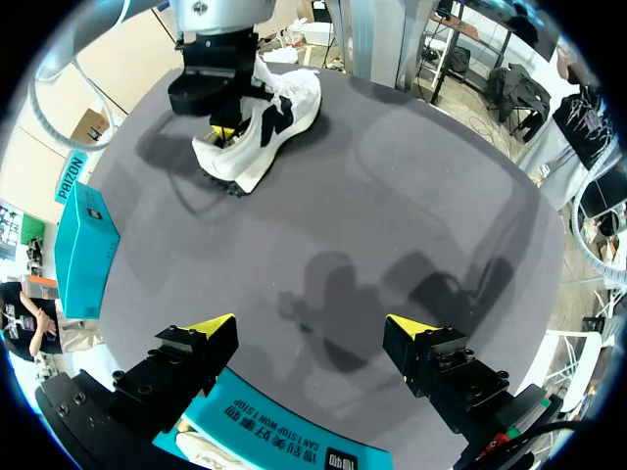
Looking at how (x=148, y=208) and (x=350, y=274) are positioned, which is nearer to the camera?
(x=350, y=274)

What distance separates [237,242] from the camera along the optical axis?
1.036ft

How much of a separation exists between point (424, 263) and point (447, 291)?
0.058m

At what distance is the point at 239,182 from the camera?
1.005 feet

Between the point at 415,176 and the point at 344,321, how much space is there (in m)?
0.252

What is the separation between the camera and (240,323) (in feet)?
0.943

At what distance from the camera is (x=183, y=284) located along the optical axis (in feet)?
1.032

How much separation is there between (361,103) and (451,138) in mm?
195

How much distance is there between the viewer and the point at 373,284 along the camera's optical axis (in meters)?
0.275

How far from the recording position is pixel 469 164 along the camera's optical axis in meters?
0.289

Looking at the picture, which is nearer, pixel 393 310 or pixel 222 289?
pixel 393 310

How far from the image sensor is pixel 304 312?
280 millimetres

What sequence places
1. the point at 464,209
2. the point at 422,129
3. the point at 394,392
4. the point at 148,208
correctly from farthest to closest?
the point at 148,208, the point at 422,129, the point at 464,209, the point at 394,392

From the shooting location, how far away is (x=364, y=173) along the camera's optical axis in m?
0.311

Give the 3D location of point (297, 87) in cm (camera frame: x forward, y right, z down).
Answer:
(29.2, -2.5, -26.7)

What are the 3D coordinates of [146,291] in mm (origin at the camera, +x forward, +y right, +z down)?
(325, -349, 110)

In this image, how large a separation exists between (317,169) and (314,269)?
159mm
